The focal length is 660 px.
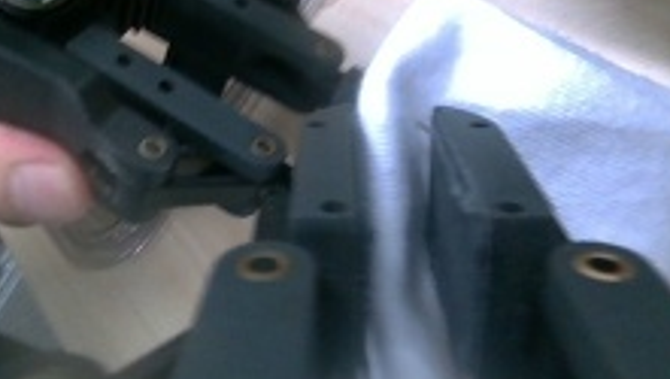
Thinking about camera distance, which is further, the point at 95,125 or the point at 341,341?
the point at 95,125

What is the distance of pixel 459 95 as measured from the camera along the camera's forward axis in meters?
0.120

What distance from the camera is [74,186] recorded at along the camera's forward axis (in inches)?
5.53

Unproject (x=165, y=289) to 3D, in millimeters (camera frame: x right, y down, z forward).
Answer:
(-55, 32, 217)

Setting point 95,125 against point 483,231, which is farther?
point 95,125

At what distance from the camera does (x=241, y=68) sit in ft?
0.582

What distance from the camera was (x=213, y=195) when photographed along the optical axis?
0.143m

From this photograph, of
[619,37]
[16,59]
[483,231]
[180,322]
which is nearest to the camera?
[483,231]

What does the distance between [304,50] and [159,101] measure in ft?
0.144

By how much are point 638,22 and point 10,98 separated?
146mm

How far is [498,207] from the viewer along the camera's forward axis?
2.95 inches

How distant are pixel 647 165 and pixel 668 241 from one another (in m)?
0.014

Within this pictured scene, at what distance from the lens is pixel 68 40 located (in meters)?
0.133

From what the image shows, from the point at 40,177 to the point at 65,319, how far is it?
116 millimetres

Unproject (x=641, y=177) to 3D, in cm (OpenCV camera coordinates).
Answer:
(4.6, -0.2, 10.0)

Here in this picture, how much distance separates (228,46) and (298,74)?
0.067 feet

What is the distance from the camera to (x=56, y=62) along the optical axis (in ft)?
0.414

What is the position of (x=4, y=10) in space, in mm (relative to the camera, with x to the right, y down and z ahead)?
(-65, -35, 127)

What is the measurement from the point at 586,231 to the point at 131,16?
0.122m

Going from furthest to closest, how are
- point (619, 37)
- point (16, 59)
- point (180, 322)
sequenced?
point (180, 322) → point (619, 37) → point (16, 59)

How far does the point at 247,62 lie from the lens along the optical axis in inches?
6.91

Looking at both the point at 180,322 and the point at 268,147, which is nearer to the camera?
the point at 268,147

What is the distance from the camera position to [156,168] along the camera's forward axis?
0.432 feet
